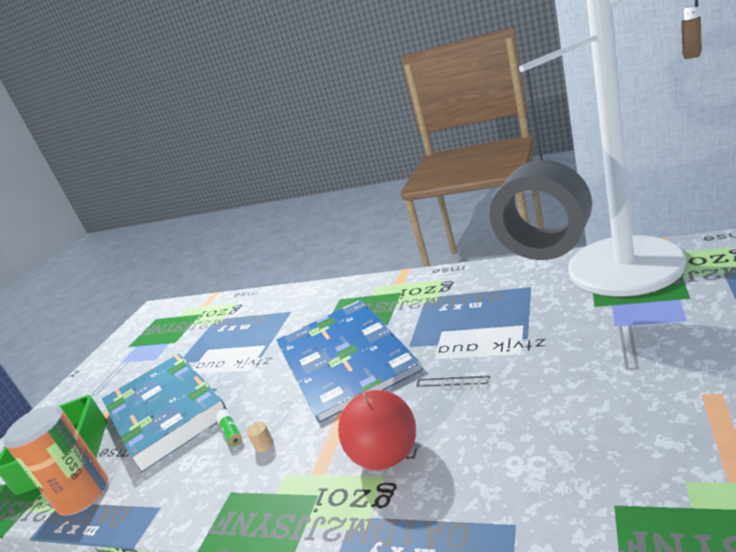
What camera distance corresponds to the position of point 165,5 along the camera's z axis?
347.8cm

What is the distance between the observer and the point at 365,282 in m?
0.995

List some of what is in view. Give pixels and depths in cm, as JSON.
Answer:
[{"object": "book", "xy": [162, 410], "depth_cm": 77.9}, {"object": "cylinder", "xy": [259, 436], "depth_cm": 67.9}]

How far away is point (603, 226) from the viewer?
1.833 m

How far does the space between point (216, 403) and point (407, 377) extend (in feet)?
0.838

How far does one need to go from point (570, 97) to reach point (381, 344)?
1.207 meters

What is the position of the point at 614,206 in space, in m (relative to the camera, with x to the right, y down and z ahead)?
(0.324, -0.092, 0.753)

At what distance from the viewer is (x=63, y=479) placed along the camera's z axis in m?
0.664

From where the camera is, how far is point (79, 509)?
68.3cm

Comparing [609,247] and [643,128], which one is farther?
[643,128]

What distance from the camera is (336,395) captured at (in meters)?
0.722

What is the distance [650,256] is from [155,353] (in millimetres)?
801

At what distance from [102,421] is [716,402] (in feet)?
2.562

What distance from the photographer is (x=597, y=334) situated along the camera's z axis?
699 mm

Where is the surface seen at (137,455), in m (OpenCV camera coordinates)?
(-0.288, 0.225, 0.715)

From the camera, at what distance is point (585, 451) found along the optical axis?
21.81 inches

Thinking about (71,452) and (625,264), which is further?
(625,264)

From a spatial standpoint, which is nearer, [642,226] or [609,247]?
[609,247]
